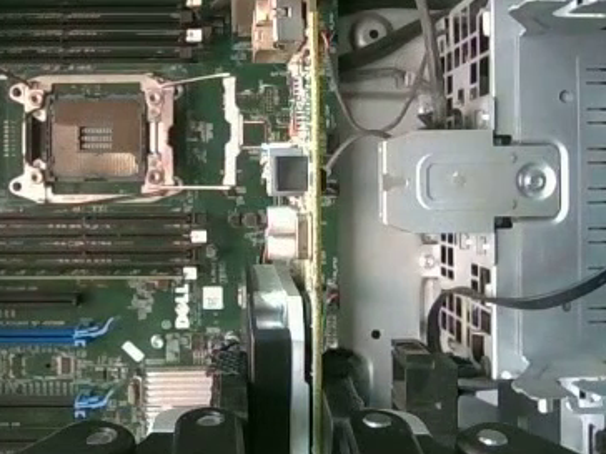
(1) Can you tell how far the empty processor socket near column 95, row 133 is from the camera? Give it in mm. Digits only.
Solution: 375
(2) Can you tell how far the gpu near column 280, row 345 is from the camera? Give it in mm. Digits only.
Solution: 134
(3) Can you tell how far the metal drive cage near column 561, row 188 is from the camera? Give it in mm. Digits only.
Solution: 325
